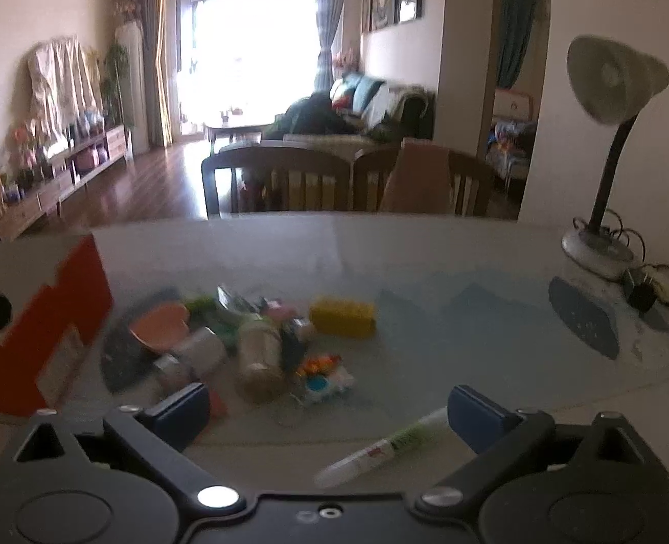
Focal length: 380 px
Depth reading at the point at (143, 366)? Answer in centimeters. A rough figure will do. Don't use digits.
thirty-eight centimetres
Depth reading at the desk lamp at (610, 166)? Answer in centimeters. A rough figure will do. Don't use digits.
sixty-one centimetres
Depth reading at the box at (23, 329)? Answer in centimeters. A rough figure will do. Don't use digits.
twenty-seven centimetres
